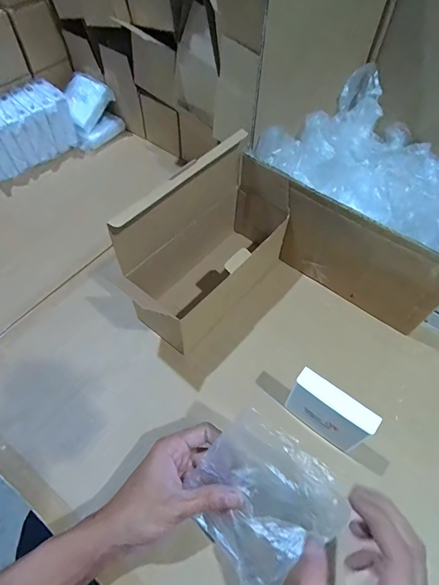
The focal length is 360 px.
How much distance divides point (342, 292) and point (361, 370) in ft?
0.371

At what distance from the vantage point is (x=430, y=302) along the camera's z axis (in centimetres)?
43.3

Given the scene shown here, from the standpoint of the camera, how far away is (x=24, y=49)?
65.6cm

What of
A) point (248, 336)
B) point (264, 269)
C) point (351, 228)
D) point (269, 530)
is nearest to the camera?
point (269, 530)

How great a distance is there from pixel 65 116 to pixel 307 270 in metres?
0.520

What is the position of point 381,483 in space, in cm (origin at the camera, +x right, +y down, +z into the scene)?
(17.8, 20.9, 39.6)

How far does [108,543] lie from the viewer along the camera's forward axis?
1.018 ft

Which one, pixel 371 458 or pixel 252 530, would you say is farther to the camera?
pixel 371 458

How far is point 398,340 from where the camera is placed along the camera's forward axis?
48.4cm

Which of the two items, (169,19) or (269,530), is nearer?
(269,530)

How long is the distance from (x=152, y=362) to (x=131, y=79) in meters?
0.504

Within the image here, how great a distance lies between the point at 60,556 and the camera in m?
0.312

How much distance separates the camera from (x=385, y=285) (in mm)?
468

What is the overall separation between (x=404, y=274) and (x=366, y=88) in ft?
1.111

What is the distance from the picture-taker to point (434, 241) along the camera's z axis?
49.8 centimetres

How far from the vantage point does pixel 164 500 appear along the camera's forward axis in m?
0.317

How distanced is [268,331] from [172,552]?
0.272 metres

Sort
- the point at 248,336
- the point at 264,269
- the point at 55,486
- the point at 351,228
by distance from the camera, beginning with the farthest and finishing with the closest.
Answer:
the point at 264,269 → the point at 248,336 → the point at 351,228 → the point at 55,486

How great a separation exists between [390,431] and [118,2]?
2.306 ft

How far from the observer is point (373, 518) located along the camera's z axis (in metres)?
0.256

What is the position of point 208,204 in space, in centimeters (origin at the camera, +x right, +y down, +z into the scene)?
(-1.4, -11.5, 47.3)

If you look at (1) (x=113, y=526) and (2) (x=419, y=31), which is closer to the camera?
(1) (x=113, y=526)

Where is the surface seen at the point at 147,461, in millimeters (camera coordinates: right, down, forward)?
(-69, 161, 343)
